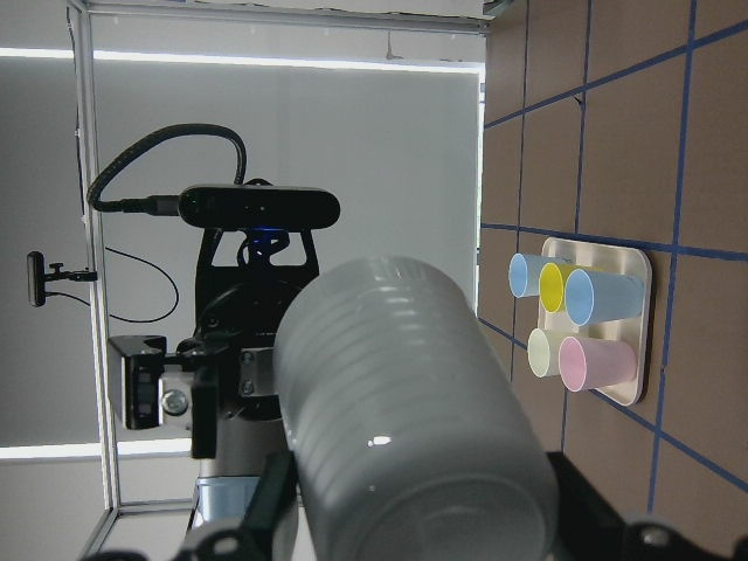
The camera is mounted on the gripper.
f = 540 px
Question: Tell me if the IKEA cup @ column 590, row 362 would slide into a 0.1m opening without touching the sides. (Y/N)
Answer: Y

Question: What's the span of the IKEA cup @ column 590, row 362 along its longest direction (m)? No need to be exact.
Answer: 0.10

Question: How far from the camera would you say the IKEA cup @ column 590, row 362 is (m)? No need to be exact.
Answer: 0.72

